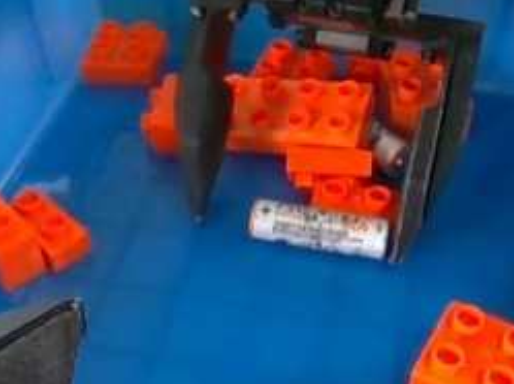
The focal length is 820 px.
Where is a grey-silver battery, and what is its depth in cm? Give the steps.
Location: (300, 226)
Endpoints: (249, 217), (386, 240)
Span in the image = sqrt((386 - 249)**2 + (240 - 217)**2) = 139 px
True span ~ 4.4 cm
Distance = focal length * true span / span in the image = 820 * 4.4 / 139 = 26.0 cm
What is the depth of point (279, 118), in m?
0.288
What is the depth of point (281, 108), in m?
0.290
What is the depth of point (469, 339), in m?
0.221
